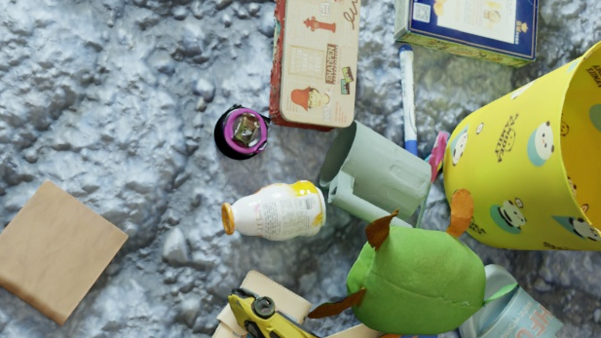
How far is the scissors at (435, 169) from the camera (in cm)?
106.5
